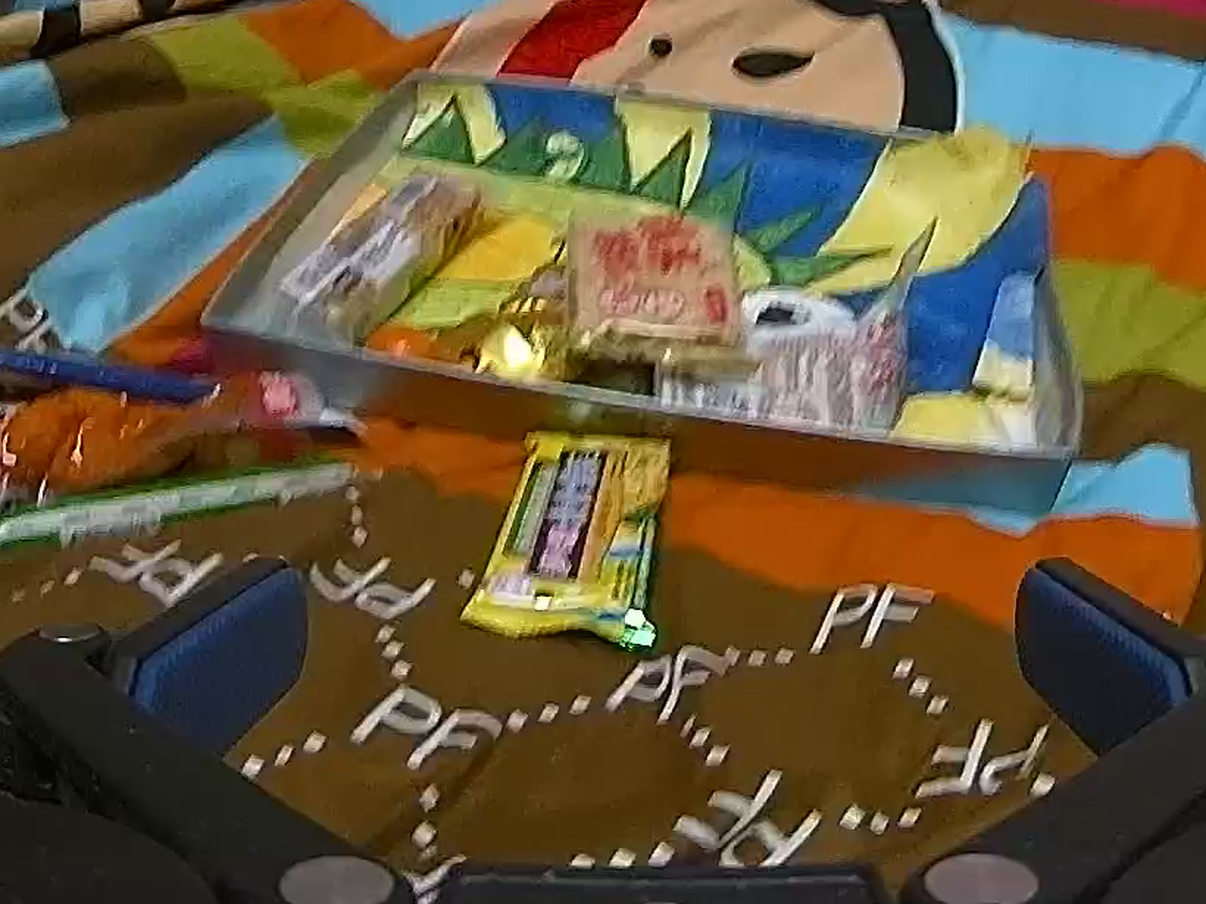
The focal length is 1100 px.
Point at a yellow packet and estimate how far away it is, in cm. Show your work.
Location: (569, 541)
Edges: (500, 531), (655, 545)
Span in pixels = √((655 - 500)² + (545 - 531)²) = 156 px
Actual span ≈ 5.1 cm
Depth = focal length × actual span / span in pixels = 1100 × 5.1 / 156 = 36.0 cm
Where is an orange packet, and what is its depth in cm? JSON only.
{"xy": [91, 431], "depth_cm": 33.5}
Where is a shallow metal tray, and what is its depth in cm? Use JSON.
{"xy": [275, 343], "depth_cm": 42.2}
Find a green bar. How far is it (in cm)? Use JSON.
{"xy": [165, 504], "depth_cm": 33.0}
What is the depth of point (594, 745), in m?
0.269
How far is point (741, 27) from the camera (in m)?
0.658
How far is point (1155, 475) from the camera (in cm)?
39.5
